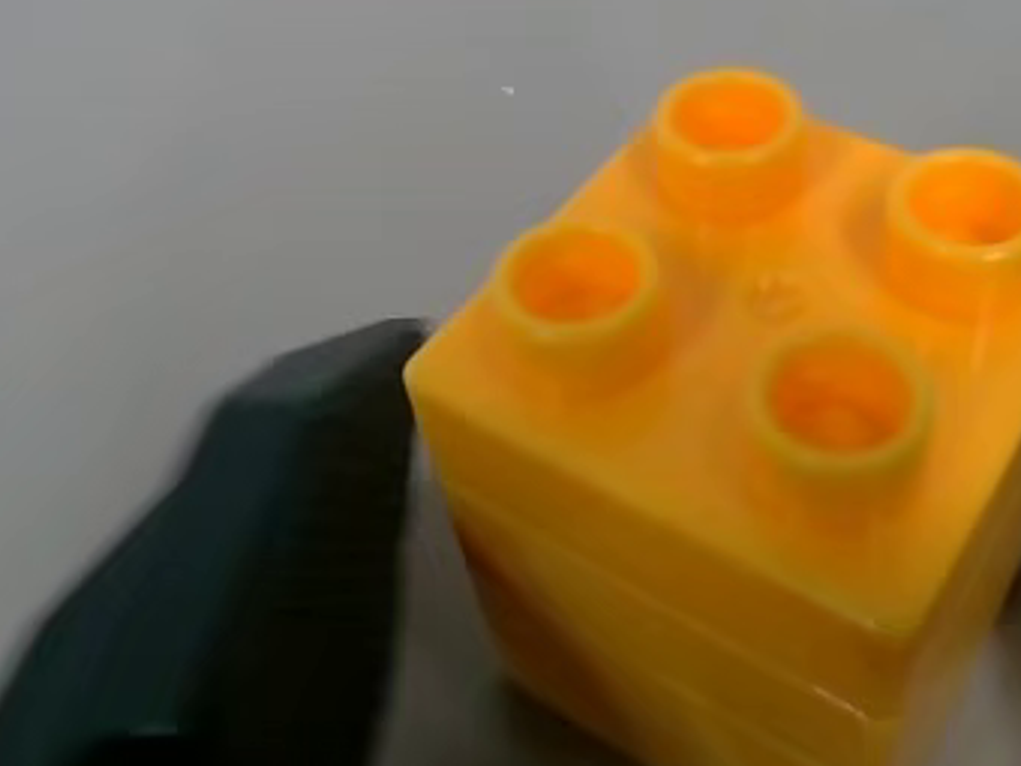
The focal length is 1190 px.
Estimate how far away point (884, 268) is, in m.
0.079
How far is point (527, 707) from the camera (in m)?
0.093
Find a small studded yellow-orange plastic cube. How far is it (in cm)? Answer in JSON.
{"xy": [749, 410], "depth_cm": 6.8}
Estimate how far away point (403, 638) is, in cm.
9.6
